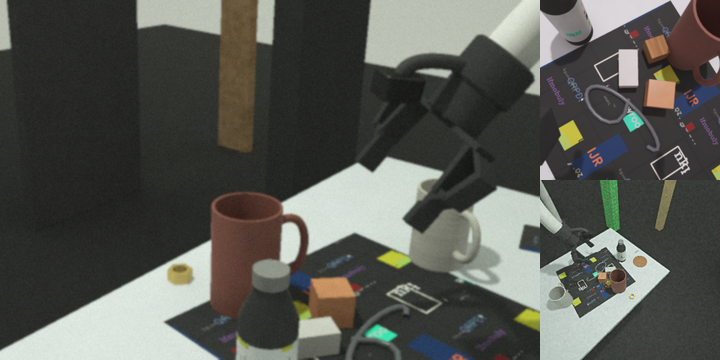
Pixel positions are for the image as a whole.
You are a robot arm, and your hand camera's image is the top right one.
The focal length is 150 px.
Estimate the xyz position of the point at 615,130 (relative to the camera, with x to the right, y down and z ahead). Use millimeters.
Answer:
(-24, 65, 251)

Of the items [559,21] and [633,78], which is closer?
[559,21]

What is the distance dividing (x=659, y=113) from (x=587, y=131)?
121 mm

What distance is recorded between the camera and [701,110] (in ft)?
0.850

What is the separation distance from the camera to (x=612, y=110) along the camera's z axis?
254mm

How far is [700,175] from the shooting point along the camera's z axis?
0.247m

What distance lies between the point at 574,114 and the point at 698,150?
21.2 cm

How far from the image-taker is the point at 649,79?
0.222m

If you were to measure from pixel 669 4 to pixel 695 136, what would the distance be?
0.239m

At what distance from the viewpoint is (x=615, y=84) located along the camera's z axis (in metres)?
0.259

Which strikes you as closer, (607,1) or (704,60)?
(704,60)

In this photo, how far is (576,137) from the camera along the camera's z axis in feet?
0.812

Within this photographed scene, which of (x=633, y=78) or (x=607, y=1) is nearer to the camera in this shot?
(x=633, y=78)

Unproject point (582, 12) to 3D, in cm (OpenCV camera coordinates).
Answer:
(-6.2, -10.1, 20.4)

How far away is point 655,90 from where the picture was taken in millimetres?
220

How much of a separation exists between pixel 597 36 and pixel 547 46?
8.4cm

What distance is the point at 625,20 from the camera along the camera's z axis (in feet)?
0.895
